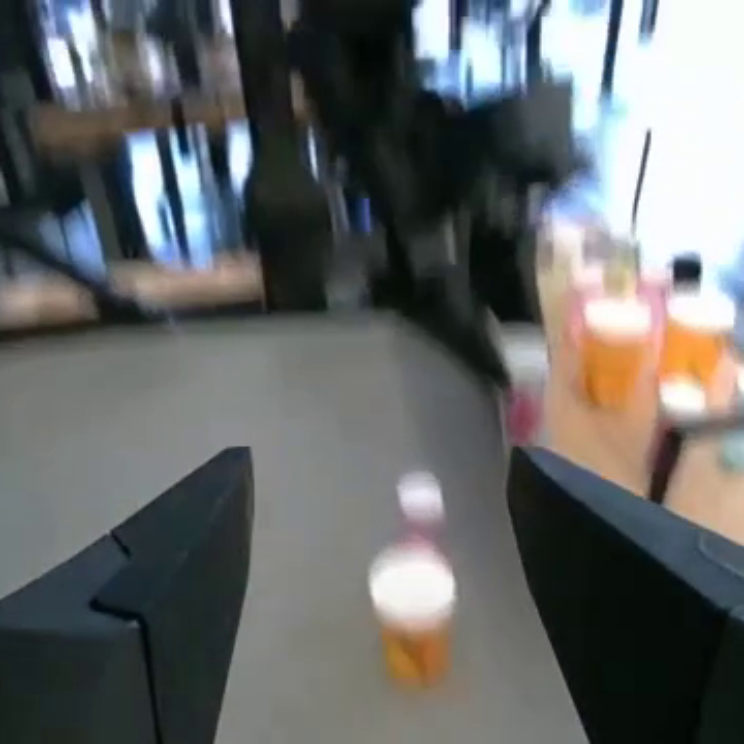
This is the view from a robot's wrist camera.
What is the remaining forward travel for the fingers to reach the white cap @ (412, 581)?
1. 36.6 centimeters
2. 19.9 centimeters

2

image from the wrist: is it up or down to get on the white cap @ (412, 581)
1. up
2. down

2

Looking at the gripper, is the white cap @ (412, 581) off to its left or its right?
1. right
2. left

1

